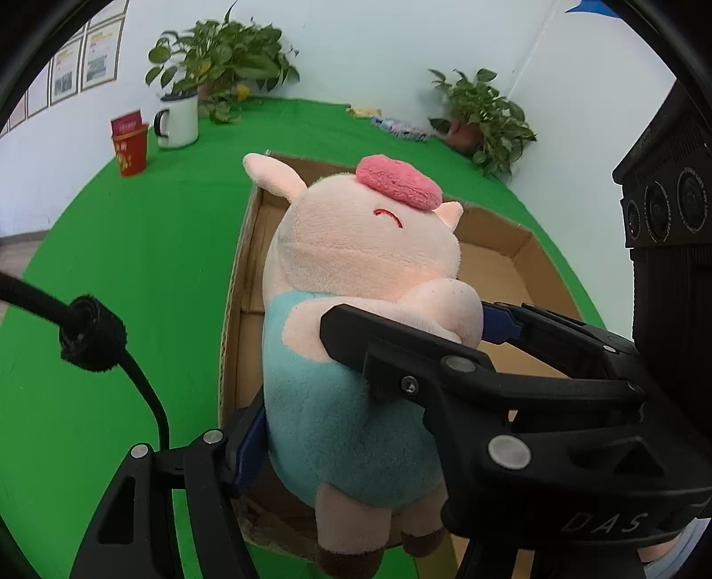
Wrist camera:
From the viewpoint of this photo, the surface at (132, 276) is 19 centimeters away.
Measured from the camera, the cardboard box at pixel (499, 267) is 34 centimeters away.
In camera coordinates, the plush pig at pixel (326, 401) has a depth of 8 centimeters.
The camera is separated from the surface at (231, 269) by 23 centimeters.
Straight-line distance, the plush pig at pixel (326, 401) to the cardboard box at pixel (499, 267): 35 centimeters.
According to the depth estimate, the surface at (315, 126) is 54 centimeters from the camera.
